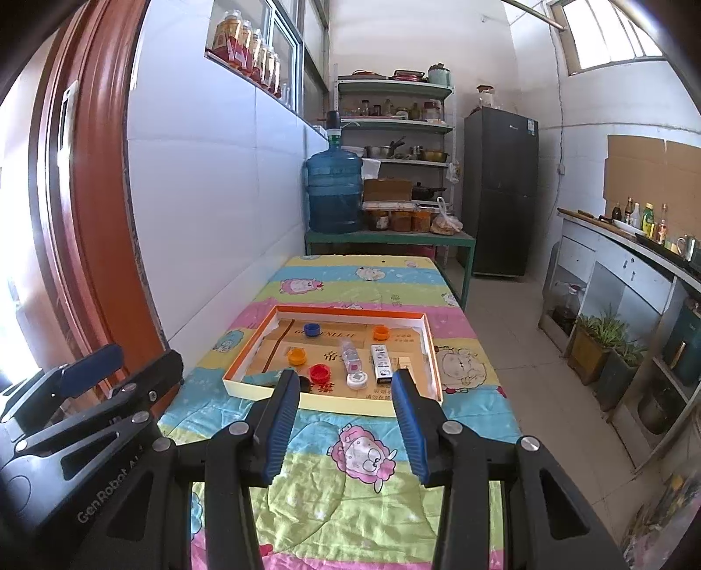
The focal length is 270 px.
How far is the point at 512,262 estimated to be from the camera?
207.0 cm

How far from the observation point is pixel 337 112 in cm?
101.3

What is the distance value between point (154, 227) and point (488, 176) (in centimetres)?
222.1

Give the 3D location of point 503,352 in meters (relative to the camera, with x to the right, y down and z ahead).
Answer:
(0.829, 0.245, 1.245)

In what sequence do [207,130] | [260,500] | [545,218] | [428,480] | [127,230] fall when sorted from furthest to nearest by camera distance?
[545,218] > [207,130] > [127,230] > [260,500] > [428,480]

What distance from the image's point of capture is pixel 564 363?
43.19 inches

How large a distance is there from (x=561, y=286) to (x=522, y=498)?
1.73 m

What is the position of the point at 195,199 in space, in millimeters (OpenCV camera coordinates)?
(-269, -189, 393)

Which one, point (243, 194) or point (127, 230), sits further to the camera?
point (243, 194)

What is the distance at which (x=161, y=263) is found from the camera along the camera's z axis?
0.33 metres

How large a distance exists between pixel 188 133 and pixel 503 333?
5.494 ft

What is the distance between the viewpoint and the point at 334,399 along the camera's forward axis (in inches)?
12.80

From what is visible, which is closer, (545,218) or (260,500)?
(260,500)

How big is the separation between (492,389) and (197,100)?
70.9cm

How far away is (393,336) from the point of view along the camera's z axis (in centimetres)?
49.4

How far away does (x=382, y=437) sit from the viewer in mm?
303

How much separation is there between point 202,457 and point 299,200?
115.0 cm

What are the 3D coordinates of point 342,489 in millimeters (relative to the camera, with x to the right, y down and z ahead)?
(-6, 196, 241)

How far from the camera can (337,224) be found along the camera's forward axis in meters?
1.23

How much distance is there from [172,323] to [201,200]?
0.744ft

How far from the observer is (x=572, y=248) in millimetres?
1053

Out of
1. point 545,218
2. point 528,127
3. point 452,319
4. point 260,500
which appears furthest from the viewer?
point 545,218

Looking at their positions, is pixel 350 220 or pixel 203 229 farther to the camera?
pixel 350 220
